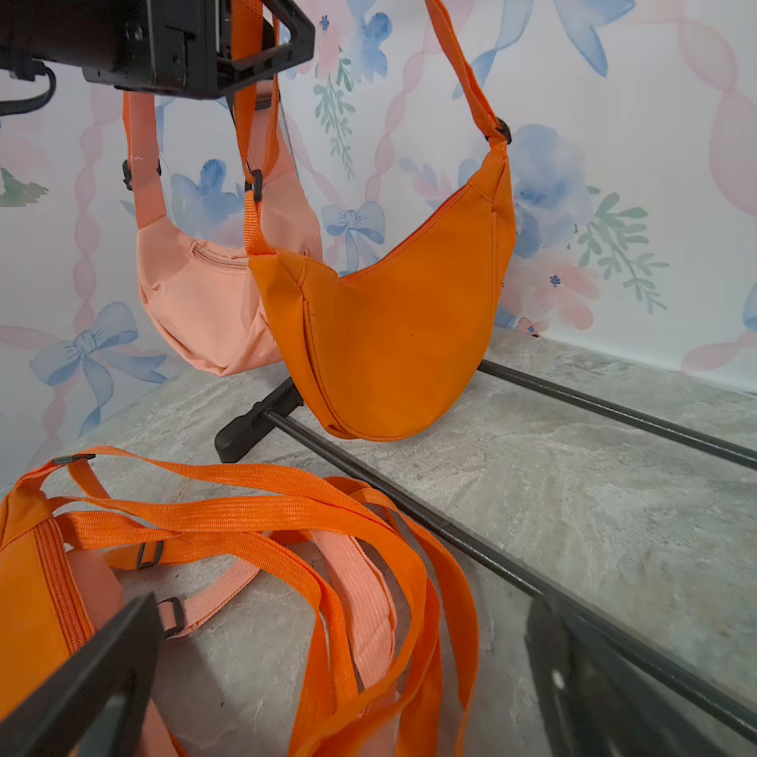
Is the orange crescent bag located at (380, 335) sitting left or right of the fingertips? right
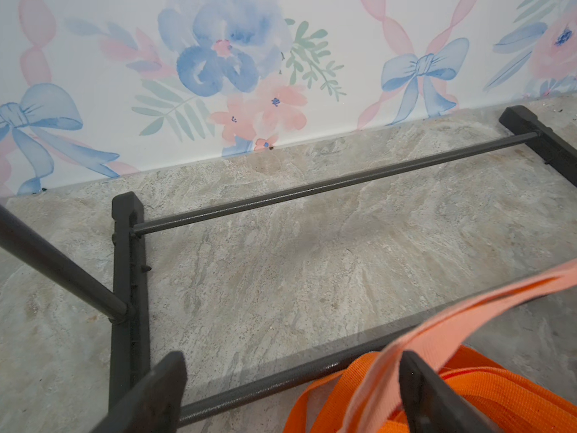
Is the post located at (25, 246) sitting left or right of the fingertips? left
